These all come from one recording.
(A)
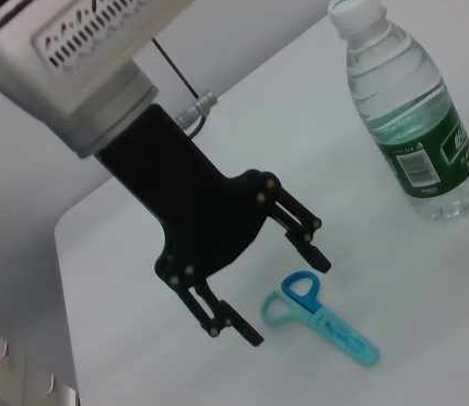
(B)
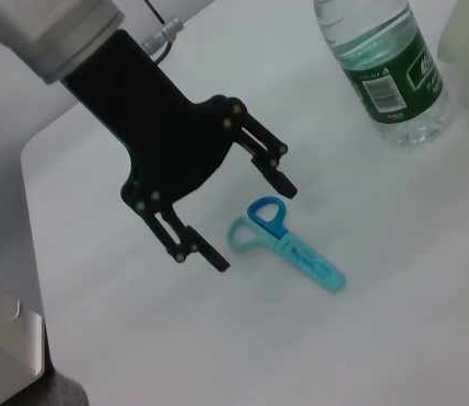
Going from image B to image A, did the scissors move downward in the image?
yes
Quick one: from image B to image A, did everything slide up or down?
down
